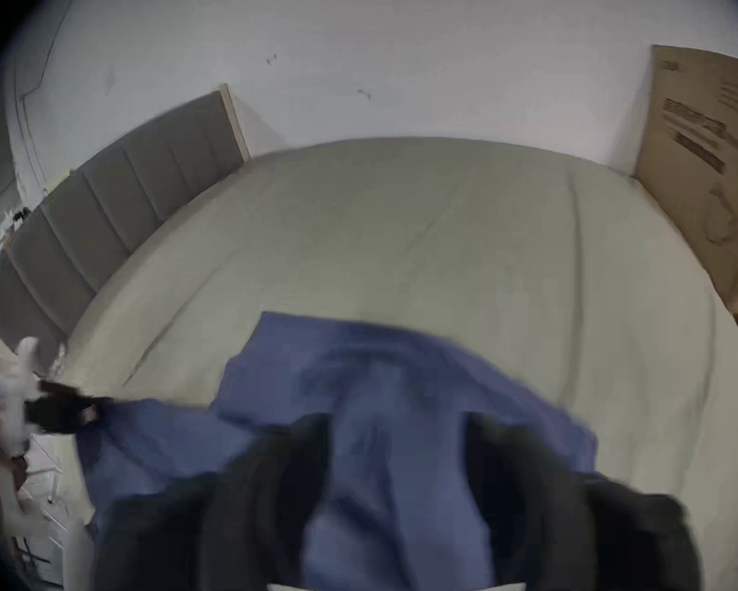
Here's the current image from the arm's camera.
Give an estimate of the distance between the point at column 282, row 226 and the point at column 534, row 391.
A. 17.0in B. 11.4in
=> A
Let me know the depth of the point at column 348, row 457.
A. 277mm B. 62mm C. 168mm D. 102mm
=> C
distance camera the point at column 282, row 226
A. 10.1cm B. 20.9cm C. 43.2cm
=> C
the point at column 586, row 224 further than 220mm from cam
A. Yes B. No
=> A
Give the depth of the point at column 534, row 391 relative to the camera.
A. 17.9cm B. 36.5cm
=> A
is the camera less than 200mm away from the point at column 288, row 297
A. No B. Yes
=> A
